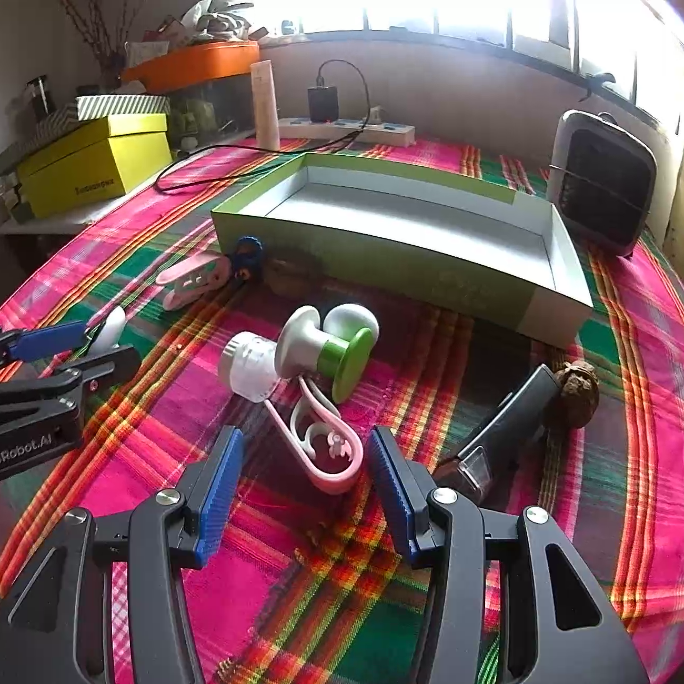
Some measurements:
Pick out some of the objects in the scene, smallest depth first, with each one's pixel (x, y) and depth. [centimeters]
1. pink plastic clip: [343, 441]; 11.2 cm
2. white green plastic knob: [340, 350]; 12.6 cm
3. clear plastic jar: [246, 367]; 12.8 cm
4. pink plastic clip: [183, 283]; 18.3 cm
5. green cardboard box: [507, 258]; 19.8 cm
6. yellow shoe box: [105, 158]; 33.5 cm
7. white power strip: [399, 135]; 38.5 cm

